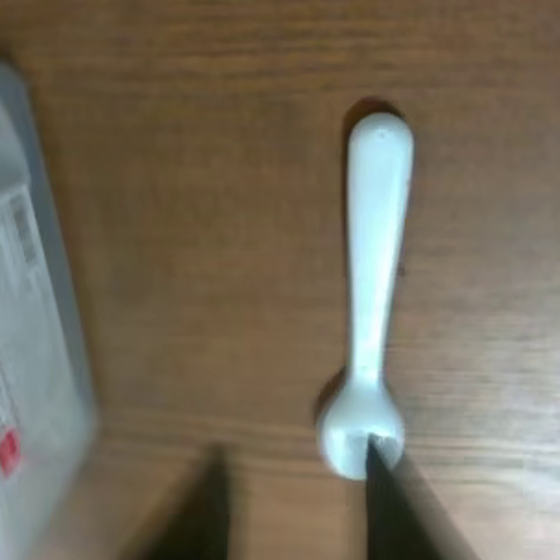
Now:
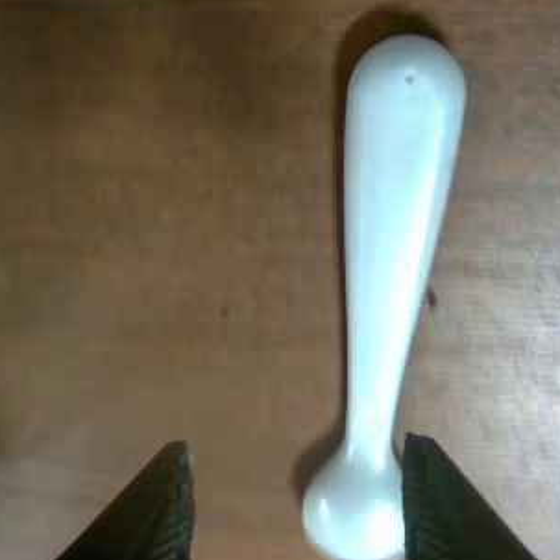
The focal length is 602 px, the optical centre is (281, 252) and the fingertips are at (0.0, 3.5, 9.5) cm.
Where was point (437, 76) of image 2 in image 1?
[397, 134]
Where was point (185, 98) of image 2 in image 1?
[257, 149]
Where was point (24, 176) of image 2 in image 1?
[156, 196]
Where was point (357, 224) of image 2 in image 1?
[356, 220]
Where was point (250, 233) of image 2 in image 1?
[291, 231]
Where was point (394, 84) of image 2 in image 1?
[374, 138]
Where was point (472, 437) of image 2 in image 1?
[434, 368]
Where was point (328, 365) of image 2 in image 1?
[338, 320]
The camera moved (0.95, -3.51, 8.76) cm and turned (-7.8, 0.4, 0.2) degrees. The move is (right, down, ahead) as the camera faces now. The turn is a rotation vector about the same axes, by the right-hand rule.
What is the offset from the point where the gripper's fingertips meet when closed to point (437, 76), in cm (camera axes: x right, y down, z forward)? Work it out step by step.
In image 1: (397, 134)
Lens distortion: small
Without the rotation = (397, 134) rotated by (7.8, -0.4, -0.2) degrees = (396, 46)
Shift in x = 396 - 437 = -41 px
Pixels from centre = 396 - 281 = 115 px
Depth = (focal length * move right - pixels from centre * move ahead) / shift = (602 * 0.95 - 115 * 8.76) / (-41) = (571.9 - 1007.4) / (-41) = -435.5 / (-41) = 10.6 cm
Right of the camera = (x - centre x) * depth / focal length = (437 - 281) * 10.6 / 602 = 2.7 cm
Down from the camera = (y - centre y) * depth / focal length = (76 - 252) * 10.6 / 602 = -3.1 cm
Offset = (right, down, depth) - fingertips = (2.7, -3.1, 10.6) - (0.0, 3.5, 9.5) = (2.7, -6.6, 1.1) cm
Would closing now pinch that exact spot? no
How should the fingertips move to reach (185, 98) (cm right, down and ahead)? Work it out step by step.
In image 1: (257, 149)
Lens distortion: small
Without the rotation = (257, 149) rotated by (7.8, -0.4, -0.2) degrees = (251, 62)
Shift in x = 251 - 185 = 66 px
Pixels from centre = 251 - 281 = -30 px
Depth = (focal length * move right - pixels from centre * move ahead) / shift = (602 * 0.95 - (-30) * 8.76) / 66 = (571.9 - (-262.8)) / 66 = 834.7 / 66 = 12.6 cm
Right of the camera = (x - centre x) * depth / focal length = (185 - 281) * 12.6 / 602 = -2.0 cm
Down from the camera = (y - centre y) * depth / focal length = (98 - 252) * 12.6 / 602 = -3.2 cm
Offset = (right, down, depth) - fingertips = (-2.0, -3.2, 12.6) - (0.0, 3.5, 9.5) = (-2.0, -6.7, 3.1) cm
Would closing now pinch that exact spot? no
